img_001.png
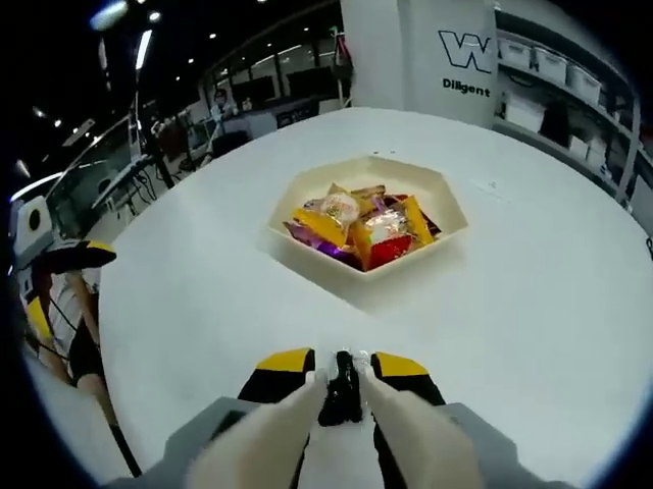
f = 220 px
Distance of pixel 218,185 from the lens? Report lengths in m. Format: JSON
{"result_m": 0.390}
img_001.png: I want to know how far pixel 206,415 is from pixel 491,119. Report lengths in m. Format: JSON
{"result_m": 2.173}
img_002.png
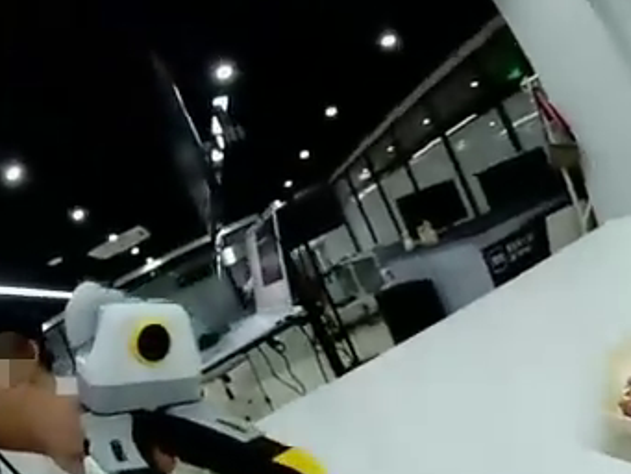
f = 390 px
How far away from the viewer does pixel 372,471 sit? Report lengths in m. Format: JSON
{"result_m": 0.337}
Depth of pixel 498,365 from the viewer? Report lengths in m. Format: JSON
{"result_m": 0.442}
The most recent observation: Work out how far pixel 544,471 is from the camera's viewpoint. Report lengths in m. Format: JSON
{"result_m": 0.219}
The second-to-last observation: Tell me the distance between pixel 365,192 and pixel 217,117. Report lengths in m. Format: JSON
{"result_m": 3.396}
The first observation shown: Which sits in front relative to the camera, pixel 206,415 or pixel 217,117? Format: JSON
{"result": "pixel 206,415"}
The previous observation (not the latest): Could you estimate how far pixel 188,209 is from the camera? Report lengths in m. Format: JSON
{"result_m": 0.342}
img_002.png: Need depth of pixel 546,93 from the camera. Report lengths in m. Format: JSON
{"result_m": 2.271}
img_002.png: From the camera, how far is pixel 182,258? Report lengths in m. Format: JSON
{"result_m": 5.184}
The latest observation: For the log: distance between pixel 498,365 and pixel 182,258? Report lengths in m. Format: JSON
{"result_m": 5.176}
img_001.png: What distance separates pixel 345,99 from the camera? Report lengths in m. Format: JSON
{"result_m": 2.091}
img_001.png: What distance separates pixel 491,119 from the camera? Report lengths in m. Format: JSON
{"result_m": 1.228}
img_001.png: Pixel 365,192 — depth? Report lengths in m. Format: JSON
{"result_m": 0.238}
